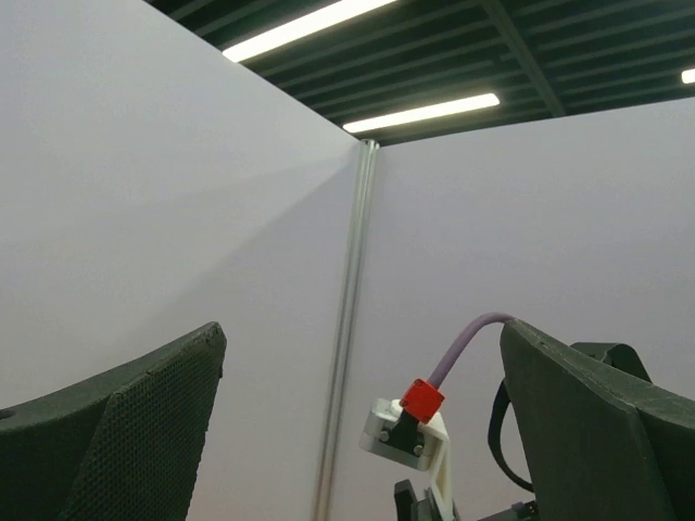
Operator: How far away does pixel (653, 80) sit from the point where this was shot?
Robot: 2.611 m
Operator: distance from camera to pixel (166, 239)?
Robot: 0.722 m
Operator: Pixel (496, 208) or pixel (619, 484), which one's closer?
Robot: pixel (619, 484)
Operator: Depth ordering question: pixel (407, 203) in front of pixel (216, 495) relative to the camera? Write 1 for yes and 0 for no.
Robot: 0
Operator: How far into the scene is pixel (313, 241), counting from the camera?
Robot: 0.965 m
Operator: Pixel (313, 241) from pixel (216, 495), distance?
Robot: 0.490 m
